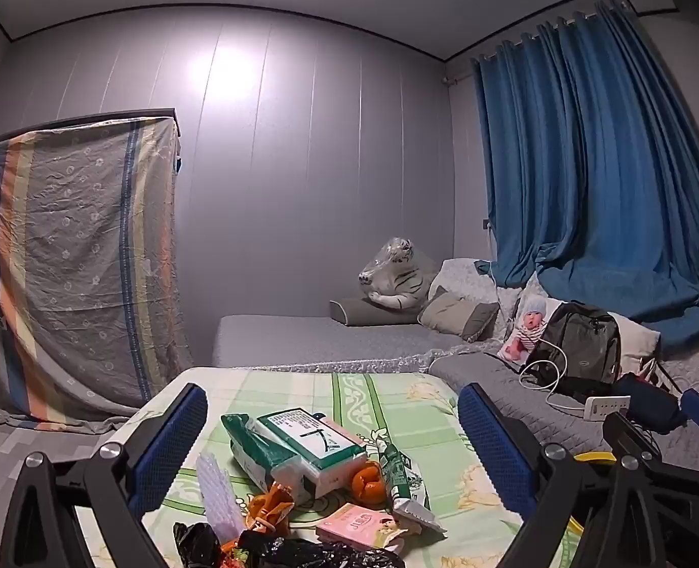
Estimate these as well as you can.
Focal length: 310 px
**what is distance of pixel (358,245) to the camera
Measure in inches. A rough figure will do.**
91 in

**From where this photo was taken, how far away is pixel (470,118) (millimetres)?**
2375 mm

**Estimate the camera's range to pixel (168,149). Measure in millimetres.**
1280 mm

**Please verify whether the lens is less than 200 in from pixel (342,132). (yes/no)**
yes

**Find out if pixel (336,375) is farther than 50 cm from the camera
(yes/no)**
yes

